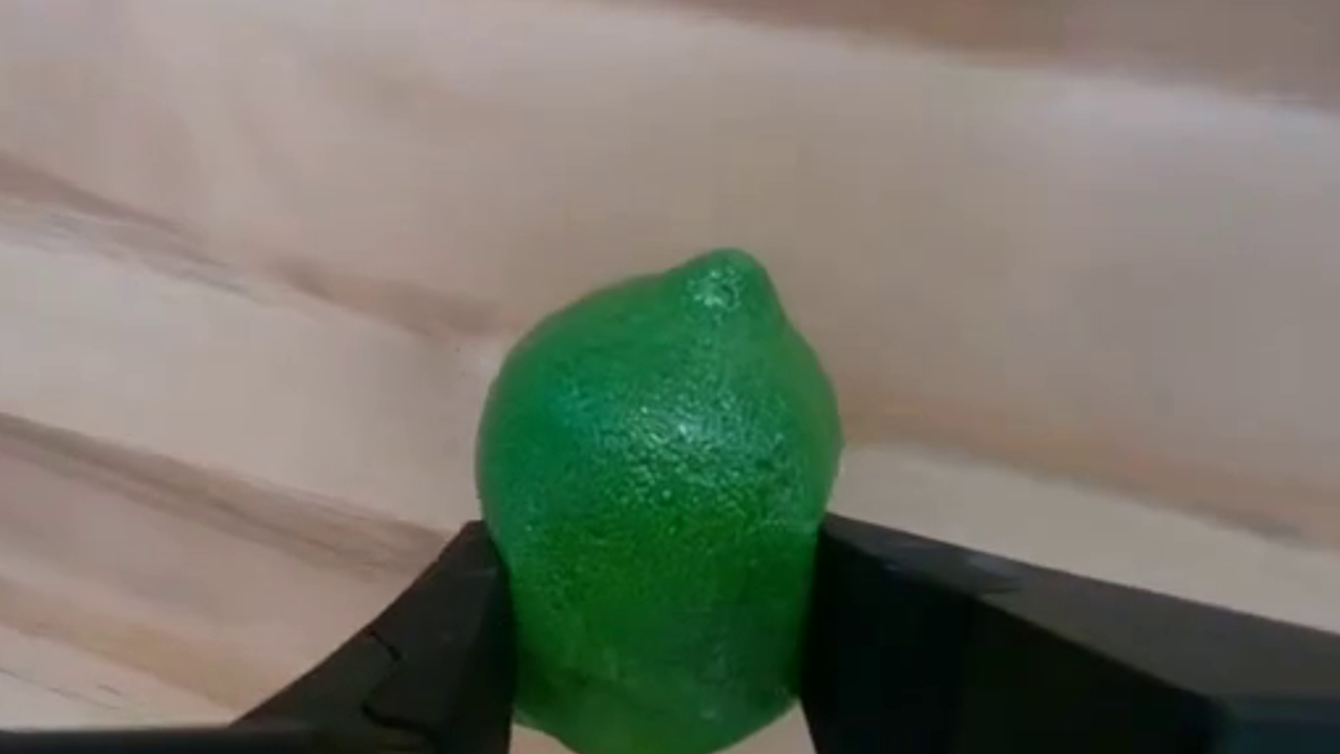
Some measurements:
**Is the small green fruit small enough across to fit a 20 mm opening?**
no

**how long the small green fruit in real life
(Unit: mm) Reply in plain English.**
The estimate for the length of the small green fruit is 52 mm.

